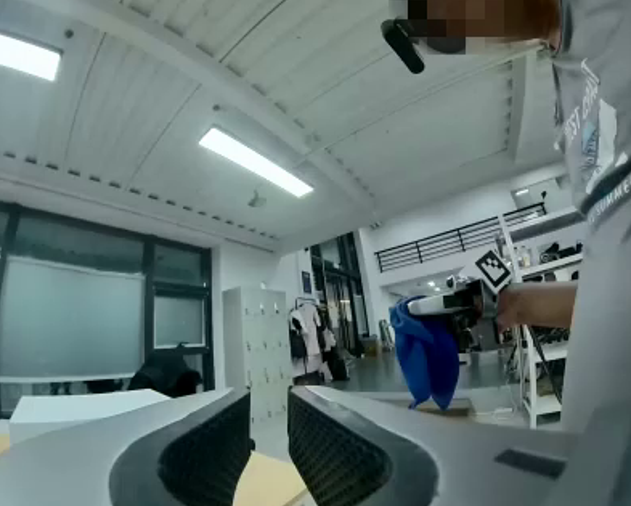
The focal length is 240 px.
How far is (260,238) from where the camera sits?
4.162 meters

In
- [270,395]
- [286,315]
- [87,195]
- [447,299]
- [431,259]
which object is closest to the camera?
[447,299]

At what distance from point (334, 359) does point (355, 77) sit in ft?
13.821

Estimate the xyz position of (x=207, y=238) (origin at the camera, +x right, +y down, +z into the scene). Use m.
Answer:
(-1.566, -0.229, 3.329)

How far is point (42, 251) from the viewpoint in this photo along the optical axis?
1.697m

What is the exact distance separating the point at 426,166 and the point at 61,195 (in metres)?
4.178

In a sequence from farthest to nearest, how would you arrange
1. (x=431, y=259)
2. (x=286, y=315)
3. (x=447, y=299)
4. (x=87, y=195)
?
(x=431, y=259) → (x=286, y=315) → (x=87, y=195) → (x=447, y=299)

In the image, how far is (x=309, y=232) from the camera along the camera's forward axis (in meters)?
4.135

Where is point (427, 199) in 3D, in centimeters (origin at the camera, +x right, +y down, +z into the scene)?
(149.9, -70.4, 317.0)

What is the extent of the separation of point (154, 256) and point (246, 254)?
1.460 metres

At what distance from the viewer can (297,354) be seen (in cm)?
382.4

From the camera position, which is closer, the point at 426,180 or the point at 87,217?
the point at 87,217

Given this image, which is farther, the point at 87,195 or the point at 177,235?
the point at 177,235

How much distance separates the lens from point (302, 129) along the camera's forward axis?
2.100m

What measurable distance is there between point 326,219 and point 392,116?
6.783 ft

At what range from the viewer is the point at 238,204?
317.3 cm

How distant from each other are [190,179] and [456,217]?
7957 millimetres

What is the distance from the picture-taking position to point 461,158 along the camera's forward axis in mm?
2785

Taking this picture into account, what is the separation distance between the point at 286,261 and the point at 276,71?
3.551 m

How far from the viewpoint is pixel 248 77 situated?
1524 mm

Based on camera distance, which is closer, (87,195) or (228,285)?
(87,195)

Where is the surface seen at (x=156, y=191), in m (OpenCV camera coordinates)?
(-1.892, -0.779, 2.514)

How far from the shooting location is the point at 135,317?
2428 mm
